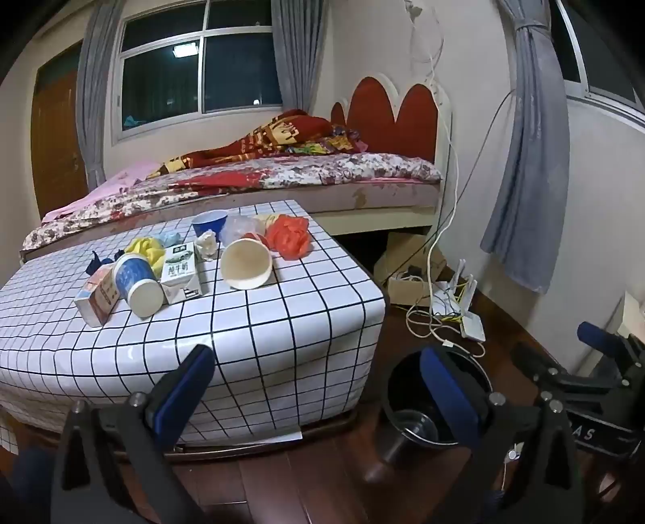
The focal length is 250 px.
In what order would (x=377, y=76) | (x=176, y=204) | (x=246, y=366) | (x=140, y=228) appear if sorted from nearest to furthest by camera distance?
(x=246, y=366) → (x=140, y=228) → (x=176, y=204) → (x=377, y=76)

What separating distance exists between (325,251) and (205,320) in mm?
230

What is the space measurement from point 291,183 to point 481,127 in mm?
824

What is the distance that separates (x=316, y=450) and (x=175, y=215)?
0.796 metres

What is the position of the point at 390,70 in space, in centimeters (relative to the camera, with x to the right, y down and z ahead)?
(46.9, -127.3, 109.2)

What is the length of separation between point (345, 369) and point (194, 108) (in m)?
2.358

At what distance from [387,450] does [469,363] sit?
263 millimetres

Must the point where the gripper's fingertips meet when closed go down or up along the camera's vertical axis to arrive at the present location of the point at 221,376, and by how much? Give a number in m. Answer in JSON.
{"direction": "down", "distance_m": 0.086}

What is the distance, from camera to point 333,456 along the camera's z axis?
480 millimetres

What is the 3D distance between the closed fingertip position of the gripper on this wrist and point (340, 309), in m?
0.167

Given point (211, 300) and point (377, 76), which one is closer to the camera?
point (211, 300)

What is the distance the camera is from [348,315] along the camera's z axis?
0.295 meters

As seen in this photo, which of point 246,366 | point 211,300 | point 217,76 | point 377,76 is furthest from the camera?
point 217,76

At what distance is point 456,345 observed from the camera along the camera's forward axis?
2.504 feet

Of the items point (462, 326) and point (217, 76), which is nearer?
point (462, 326)

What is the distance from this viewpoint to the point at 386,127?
1.236m

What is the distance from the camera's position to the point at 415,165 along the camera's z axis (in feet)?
2.995

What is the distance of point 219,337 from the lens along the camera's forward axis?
257mm

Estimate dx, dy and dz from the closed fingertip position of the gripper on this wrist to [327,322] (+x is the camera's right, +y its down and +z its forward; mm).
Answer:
(14, 21, 157)

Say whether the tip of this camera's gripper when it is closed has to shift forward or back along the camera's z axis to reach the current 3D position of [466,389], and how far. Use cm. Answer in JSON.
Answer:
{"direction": "back", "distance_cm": 6.2}

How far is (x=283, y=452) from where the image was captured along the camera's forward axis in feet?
1.602

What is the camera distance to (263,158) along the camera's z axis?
53.65 inches

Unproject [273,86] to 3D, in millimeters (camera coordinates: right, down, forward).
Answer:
(-384, -1743, 1766)

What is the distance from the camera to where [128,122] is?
143.6 cm

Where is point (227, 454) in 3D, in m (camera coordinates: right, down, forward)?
(-0.197, 0.404, 0.422)

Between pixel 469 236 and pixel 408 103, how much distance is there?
2.485ft

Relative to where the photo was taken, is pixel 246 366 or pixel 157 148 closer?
pixel 246 366
